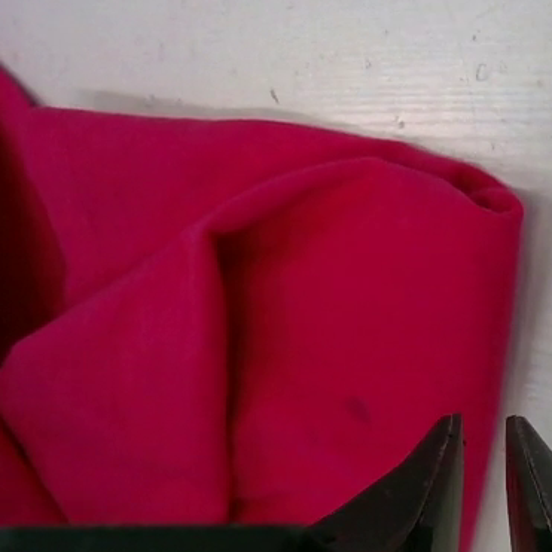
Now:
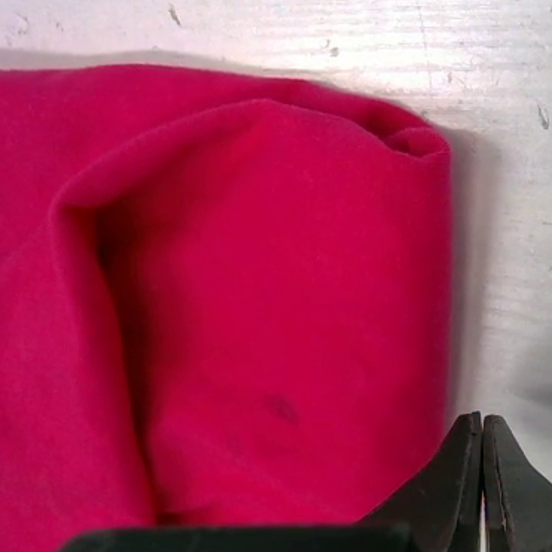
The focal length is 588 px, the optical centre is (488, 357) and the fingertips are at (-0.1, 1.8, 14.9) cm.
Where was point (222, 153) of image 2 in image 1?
[334, 198]
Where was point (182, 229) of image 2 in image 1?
[290, 255]
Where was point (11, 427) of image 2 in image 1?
[119, 409]
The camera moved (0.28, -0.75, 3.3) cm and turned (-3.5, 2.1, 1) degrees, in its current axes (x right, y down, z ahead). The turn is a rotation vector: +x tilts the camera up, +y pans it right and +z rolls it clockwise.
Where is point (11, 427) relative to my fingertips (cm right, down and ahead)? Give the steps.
Same point in image 1: (119, 409)
Lens distortion: small
Without the rotation = (119, 409) rotated by (3.5, -2.1, -1) degrees = (90, 381)
Shift in x = 90 - 11 = 79 px
Pixels from centre = 90 - 488 = -398 px
Depth = (focal length · move right - pixels from centre · move ahead) / shift = (588 · 0.28 - (-398) · 3.3) / 79 = (164.64 - (-1313.4)) / 79 = 1478.04 / 79 = 18.7 cm
Right of the camera ≈ -15.4 cm
Down from the camera ≈ 2.2 cm
Offset = (right, down, depth) - fingertips = (-15.4, 2.2, 18.7) - (-0.1, 1.8, 14.9) = (-15.3, 0.4, 3.8) cm
Is that point where the fingertips would close? no
